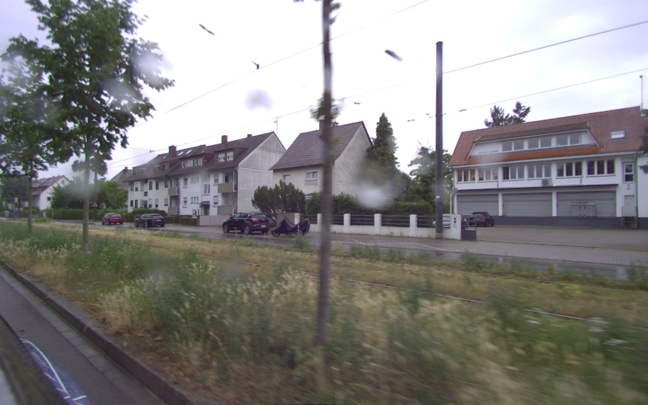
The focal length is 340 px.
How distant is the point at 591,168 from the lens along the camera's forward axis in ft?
136

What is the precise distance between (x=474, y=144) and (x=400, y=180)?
1472 cm

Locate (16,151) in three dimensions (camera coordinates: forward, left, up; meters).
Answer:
(11.64, 10.45, 1.66)

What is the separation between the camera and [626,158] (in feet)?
110

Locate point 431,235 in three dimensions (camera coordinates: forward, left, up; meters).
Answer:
(19.79, -6.62, -1.97)

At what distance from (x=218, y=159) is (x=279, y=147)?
8255 mm

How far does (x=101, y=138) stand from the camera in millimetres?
7169

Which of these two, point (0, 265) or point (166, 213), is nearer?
point (0, 265)

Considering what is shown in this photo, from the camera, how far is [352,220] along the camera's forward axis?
23951mm

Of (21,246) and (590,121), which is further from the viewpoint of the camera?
(590,121)

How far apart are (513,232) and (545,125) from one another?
20961 millimetres

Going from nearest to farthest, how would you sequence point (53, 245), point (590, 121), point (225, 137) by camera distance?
point (53, 245)
point (590, 121)
point (225, 137)

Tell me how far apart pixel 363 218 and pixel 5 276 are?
19198mm

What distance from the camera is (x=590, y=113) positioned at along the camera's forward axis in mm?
38556

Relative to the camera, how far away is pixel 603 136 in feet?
115

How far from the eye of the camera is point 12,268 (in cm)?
793

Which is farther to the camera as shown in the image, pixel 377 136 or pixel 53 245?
pixel 377 136

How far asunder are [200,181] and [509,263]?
140 ft

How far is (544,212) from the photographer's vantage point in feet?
124

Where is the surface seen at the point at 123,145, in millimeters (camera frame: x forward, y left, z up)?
(7855, 4564, 1265)

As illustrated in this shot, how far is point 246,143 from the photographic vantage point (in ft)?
154

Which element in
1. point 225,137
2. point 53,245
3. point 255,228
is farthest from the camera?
point 225,137

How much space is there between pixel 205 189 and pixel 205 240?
96.7 feet
